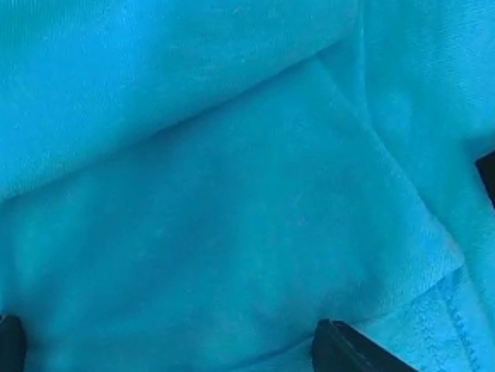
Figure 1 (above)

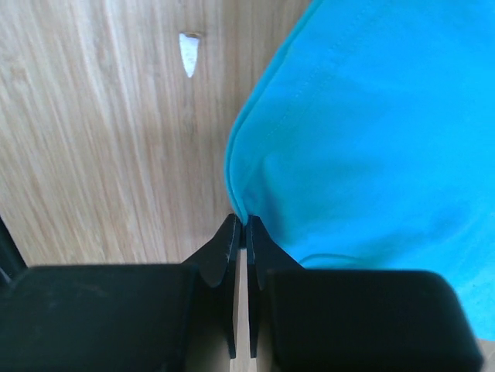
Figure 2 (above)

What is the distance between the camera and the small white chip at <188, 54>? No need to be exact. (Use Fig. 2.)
11 centimeters
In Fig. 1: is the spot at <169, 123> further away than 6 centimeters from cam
yes
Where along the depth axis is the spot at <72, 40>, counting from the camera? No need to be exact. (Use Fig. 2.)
11 centimeters
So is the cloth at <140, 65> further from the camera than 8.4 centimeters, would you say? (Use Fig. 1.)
yes
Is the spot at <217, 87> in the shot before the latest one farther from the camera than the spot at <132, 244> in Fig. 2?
no
